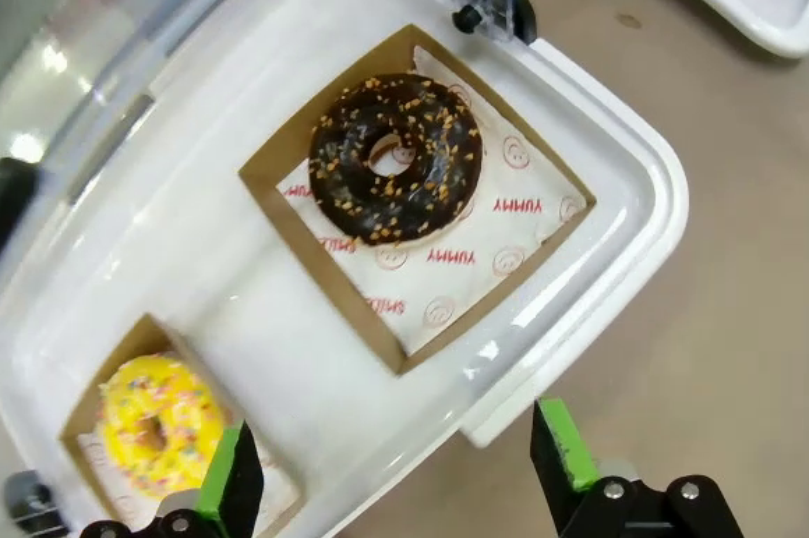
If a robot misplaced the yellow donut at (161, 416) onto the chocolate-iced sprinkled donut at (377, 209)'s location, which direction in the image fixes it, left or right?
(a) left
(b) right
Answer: a
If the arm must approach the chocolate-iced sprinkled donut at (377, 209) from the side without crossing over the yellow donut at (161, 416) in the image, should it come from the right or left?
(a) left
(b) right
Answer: b
